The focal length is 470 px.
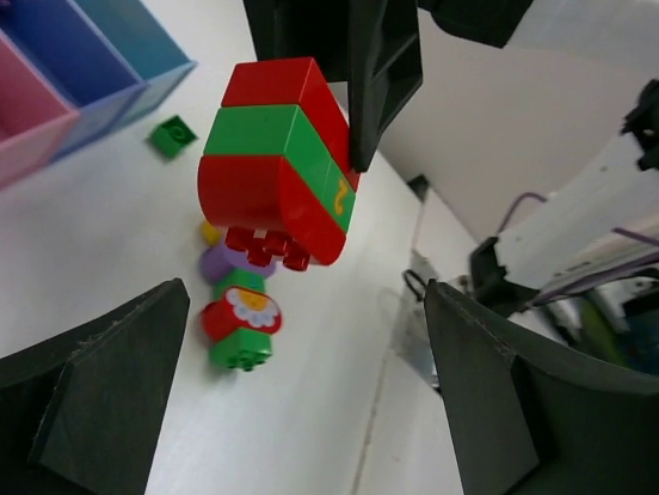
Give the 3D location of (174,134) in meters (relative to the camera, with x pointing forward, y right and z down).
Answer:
(0.454, -0.152, -0.111)

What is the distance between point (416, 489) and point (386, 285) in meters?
0.25

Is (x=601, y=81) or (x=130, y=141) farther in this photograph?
(x=601, y=81)

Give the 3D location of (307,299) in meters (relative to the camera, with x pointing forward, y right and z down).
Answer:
(0.515, -0.024, 0.056)

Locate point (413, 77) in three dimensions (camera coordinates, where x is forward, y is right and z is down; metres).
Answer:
(0.233, 0.042, -0.086)

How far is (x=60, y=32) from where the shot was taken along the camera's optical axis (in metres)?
0.37

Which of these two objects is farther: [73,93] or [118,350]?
[73,93]

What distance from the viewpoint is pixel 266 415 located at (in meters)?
0.41

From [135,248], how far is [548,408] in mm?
374

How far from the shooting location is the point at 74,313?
331mm

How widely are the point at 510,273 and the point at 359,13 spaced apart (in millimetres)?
411

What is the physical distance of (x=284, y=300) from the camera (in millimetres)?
489

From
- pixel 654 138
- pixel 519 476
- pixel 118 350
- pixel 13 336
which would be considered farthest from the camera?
pixel 654 138

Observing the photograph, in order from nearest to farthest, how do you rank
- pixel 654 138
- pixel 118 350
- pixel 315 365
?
pixel 118 350
pixel 654 138
pixel 315 365

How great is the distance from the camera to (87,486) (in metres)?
0.09

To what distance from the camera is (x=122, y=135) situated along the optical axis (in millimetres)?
427

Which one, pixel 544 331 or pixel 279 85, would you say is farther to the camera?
pixel 544 331

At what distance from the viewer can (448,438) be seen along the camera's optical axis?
58.9 centimetres

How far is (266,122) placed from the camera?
14.9cm

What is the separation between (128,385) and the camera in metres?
0.11

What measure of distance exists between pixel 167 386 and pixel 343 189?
97mm

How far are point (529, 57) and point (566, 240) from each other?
1.190 ft
